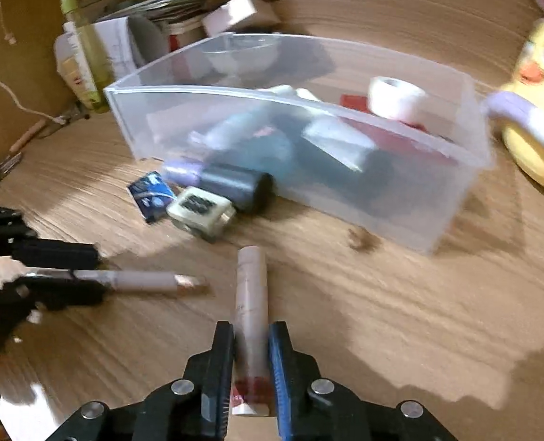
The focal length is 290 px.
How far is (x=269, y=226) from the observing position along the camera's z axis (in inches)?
7.03

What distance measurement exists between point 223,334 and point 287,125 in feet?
0.346

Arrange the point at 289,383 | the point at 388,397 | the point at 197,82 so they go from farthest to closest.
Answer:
1. the point at 197,82
2. the point at 388,397
3. the point at 289,383

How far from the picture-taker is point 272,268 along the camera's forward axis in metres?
0.157

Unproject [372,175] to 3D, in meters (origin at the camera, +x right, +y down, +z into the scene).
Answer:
(0.051, -0.024, 0.141)

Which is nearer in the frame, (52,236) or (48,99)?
(52,236)

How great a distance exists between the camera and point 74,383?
0.112 metres

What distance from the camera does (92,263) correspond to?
15.6cm

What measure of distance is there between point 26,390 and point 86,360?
5.4 centimetres

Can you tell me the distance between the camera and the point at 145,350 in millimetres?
127

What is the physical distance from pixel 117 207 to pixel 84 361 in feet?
0.404

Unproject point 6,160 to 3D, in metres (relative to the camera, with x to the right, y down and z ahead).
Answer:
(-0.425, -0.119, 0.321)

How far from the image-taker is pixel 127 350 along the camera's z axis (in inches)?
4.99

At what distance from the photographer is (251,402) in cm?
9.2

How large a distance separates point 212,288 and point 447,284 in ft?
0.435

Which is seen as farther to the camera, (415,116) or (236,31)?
(236,31)

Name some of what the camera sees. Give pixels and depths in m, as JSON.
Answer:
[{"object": "yellow-green bottle", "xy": [82, 42], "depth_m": 0.277}, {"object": "thicker pink lip-gloss tube", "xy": [250, 295], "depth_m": 0.127}]

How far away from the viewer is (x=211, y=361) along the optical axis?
8.4 centimetres
